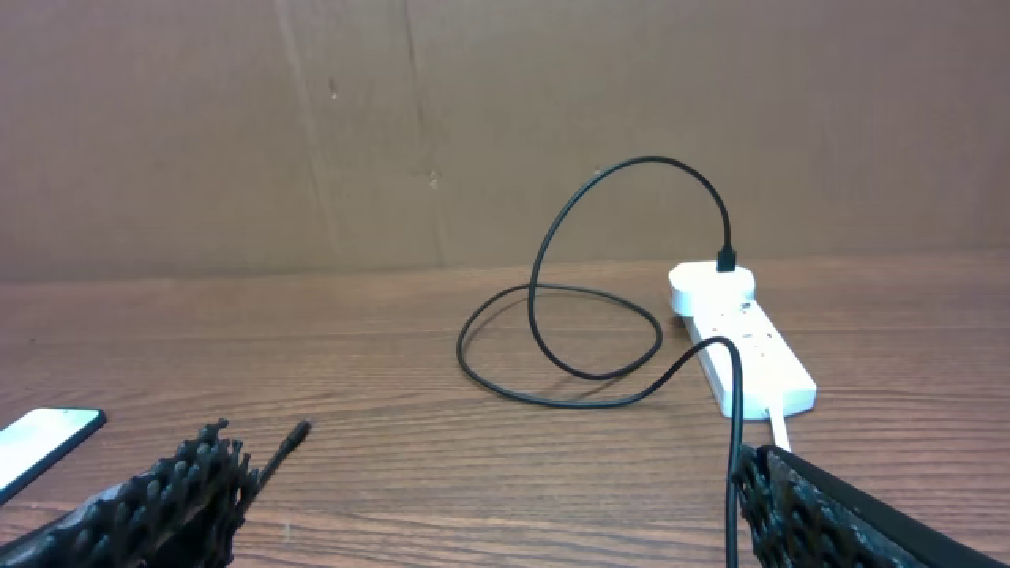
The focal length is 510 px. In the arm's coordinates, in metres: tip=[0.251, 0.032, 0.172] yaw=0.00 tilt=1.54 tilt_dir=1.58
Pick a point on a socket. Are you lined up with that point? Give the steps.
Socket: at (755, 355)
Where the gripper would land, going straight down: below the picture
Error right in the picture ≈ 0.176 m
Error up in the picture ≈ 0.256 m
Picture right, in the arm's axes = (cos(yaw), sin(yaw)) = (cos(0.00), sin(0.00)) = (1.000, 0.000)
Picture up, in the arm's axes = (-sin(yaw), cos(yaw)) = (0.000, 1.000)
Move = error right × picture right + error up × picture up = 0.176 × (1.000, 0.000) + 0.256 × (0.000, 1.000) = (0.176, 0.256) m
New position = tip + move = (0.251, 0.032) + (0.176, 0.256) = (0.427, 0.288) m
Length of the move = √(0.176² + 0.256²) = 0.311 m
Lined up (within 0.02 m)? 0.311 ≥ 0.02, so no
